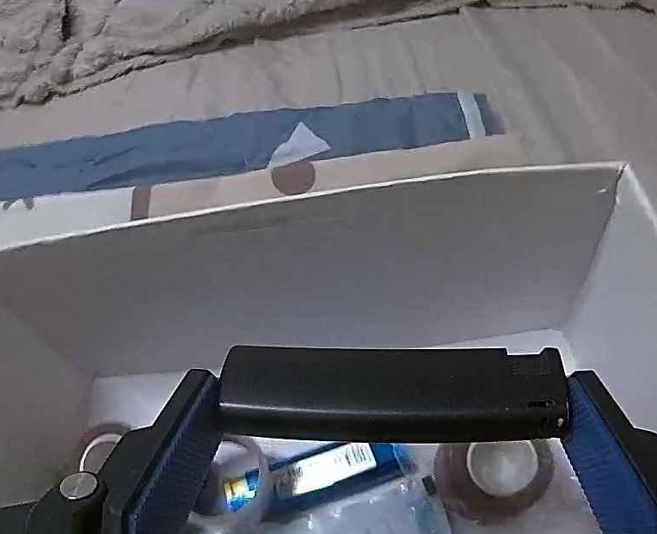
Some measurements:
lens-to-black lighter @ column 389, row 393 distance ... 11 centimeters
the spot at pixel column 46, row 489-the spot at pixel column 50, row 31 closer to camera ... the spot at pixel column 46, row 489
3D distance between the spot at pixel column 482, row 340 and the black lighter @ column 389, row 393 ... 15 centimeters
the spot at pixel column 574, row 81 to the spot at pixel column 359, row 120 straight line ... 18 centimeters
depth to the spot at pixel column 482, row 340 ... 24 centimeters
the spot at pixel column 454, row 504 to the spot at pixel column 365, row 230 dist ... 12 centimeters
